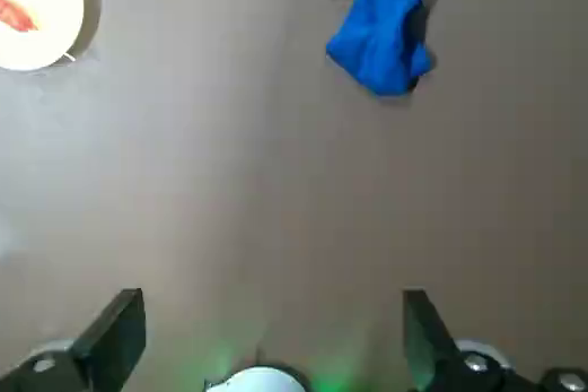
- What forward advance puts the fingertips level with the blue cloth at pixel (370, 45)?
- 0.420 m
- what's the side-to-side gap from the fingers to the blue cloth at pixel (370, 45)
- right 0.096 m
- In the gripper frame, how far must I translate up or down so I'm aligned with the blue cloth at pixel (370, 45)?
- up 0.128 m
